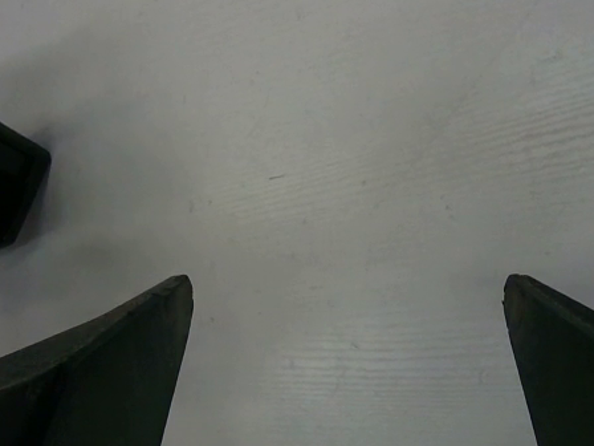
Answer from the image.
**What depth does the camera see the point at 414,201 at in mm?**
The depth is 243 mm.

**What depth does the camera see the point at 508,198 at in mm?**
The depth is 220 mm.

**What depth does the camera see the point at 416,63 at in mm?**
The depth is 239 mm.

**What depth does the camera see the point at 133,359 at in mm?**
The depth is 113 mm.

